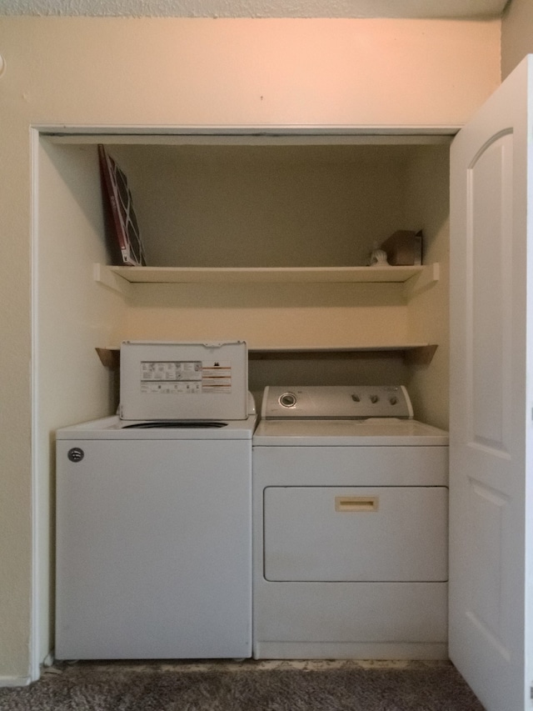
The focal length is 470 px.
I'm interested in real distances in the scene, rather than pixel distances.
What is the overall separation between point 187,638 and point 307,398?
1.09 meters

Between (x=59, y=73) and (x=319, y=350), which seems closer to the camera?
(x=59, y=73)

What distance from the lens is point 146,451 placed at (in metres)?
1.58

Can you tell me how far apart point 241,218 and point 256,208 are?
9 cm

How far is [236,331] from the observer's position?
2436 mm

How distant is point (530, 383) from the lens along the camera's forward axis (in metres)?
1.13

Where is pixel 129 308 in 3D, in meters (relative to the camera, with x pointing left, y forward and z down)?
(0.72, 2.44, -0.24)

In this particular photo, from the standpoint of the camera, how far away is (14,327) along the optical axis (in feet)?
4.94

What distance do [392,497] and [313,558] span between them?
0.34m

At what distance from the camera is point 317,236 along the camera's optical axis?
8.20 ft

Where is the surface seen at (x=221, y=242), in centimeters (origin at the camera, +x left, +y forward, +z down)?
(24, 250, -61)

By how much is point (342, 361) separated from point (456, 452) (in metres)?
1.00

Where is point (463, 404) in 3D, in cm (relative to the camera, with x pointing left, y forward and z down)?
(-62, 147, 15)

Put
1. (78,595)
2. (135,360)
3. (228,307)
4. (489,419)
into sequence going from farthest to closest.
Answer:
(228,307)
(135,360)
(78,595)
(489,419)

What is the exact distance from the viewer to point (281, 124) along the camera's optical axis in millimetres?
1507

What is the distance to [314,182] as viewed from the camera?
2502 mm

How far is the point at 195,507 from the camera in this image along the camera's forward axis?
5.16ft

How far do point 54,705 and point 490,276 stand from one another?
5.88ft

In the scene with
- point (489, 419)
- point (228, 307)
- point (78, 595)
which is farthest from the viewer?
point (228, 307)

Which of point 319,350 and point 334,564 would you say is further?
point 319,350

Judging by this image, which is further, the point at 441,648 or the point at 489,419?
the point at 441,648

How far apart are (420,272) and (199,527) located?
1440 mm

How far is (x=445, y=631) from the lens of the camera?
1.59 m
